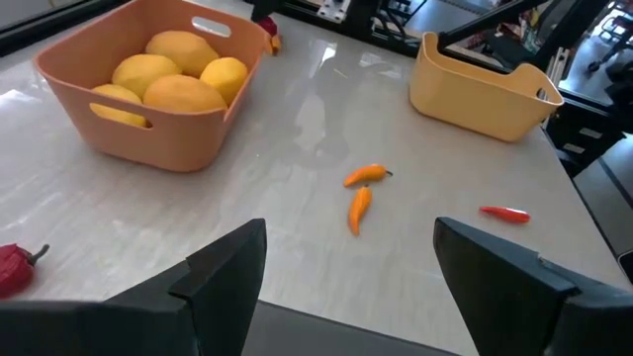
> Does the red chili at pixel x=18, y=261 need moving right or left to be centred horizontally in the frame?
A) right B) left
A
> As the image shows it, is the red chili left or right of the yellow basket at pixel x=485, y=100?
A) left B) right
A
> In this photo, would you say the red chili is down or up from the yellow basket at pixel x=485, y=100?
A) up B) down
B
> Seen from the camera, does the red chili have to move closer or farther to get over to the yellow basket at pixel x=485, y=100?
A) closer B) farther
B
